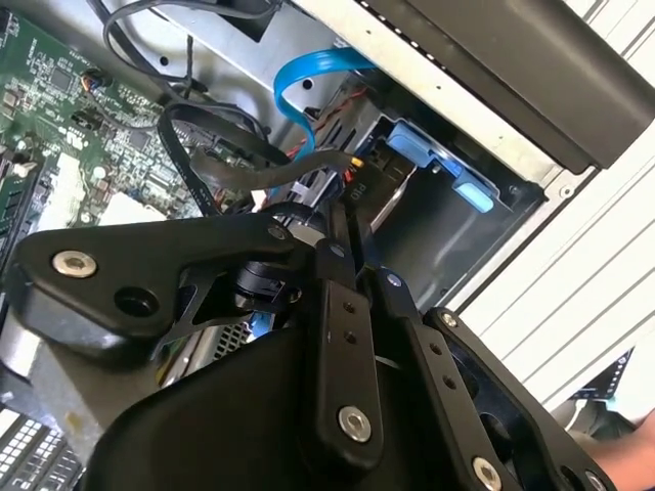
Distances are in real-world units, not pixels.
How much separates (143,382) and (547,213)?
0.473 feet

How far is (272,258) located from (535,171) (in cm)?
10.1

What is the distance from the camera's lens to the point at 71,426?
0.065m

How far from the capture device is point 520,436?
0.298 feet

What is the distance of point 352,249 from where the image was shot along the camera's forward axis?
5.56 inches

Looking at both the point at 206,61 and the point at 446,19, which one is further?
the point at 206,61

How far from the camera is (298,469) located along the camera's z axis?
6.3 cm

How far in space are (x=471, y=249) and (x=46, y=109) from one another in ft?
0.969

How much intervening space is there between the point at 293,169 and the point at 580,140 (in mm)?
99

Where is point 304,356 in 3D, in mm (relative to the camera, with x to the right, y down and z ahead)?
(-4, 23, 84)

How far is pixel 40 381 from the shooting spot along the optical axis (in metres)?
0.069

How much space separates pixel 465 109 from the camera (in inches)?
5.30

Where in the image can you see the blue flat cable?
[280, 87]

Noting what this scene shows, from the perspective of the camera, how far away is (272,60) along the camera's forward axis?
0.193m

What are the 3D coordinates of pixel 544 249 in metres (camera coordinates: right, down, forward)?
(0.182, 0.004, 0.335)

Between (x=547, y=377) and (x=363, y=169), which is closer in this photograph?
(x=363, y=169)

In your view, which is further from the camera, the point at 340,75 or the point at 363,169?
the point at 340,75

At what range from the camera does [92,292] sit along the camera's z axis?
0.222 feet
